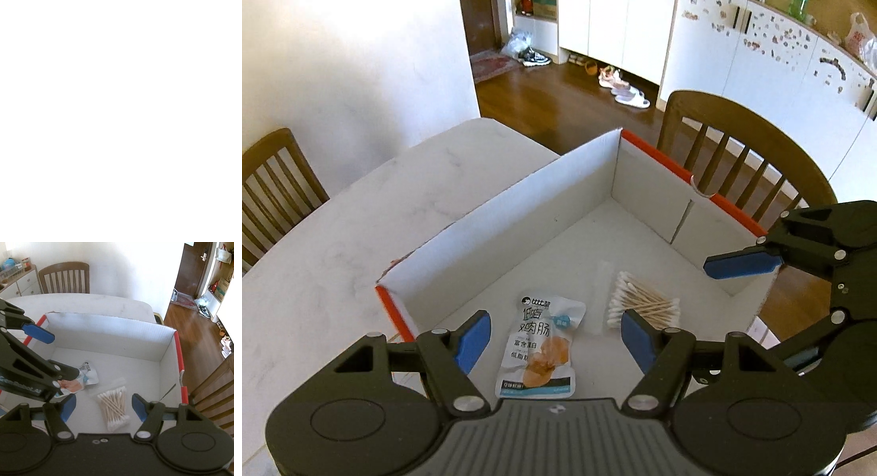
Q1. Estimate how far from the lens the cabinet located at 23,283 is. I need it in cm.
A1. 73.6 cm

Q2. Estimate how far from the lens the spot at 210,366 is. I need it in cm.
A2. 121.8 cm

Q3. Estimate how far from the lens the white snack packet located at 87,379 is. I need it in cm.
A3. 25.2 cm

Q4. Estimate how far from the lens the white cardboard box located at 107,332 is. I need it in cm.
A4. 25.7 cm

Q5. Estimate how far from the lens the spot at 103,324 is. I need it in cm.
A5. 24.4 cm

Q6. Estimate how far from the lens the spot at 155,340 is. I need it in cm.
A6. 25.5 cm

